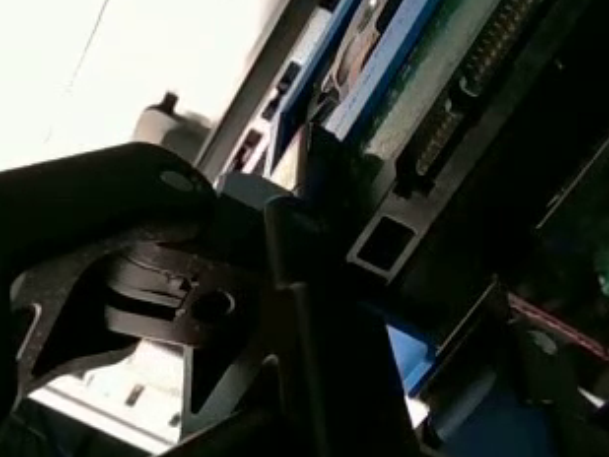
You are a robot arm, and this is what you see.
(1) From the camera, how far is the point at column 71, row 217 in cm?
Solution: about 9.4 cm
(2) From the camera, how far is the point at column 578, row 282 in cm?
Solution: about 43.9 cm
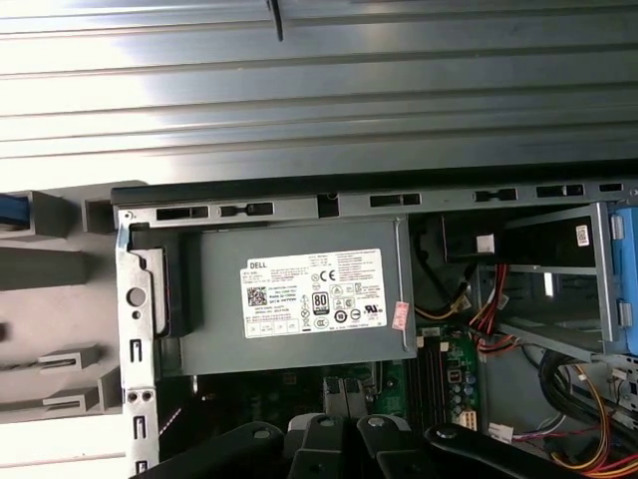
(3) From the camera, how far is the point at column 281, row 170 in cm?
Solution: about 37.6 cm
(4) From the camera, how far is the point at column 482, row 359 in cm?
Solution: about 36.6 cm
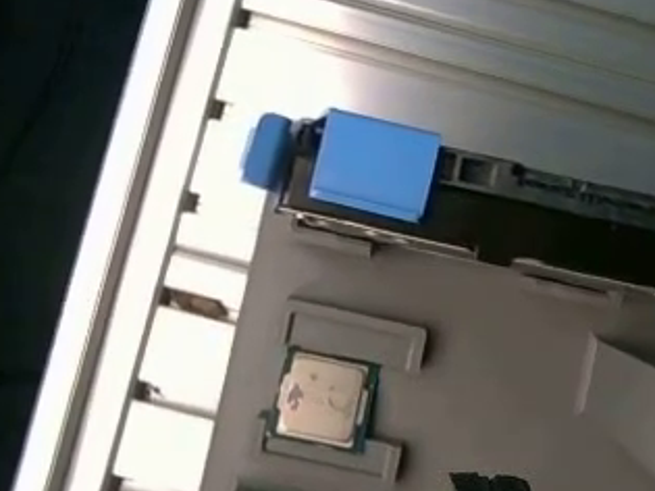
(5) From the camera, how far is the point at column 132, row 229 in cm?
Solution: about 35.6 cm
(6) From the camera, how far is the point at column 109, row 234 in cm?
Solution: about 35.1 cm
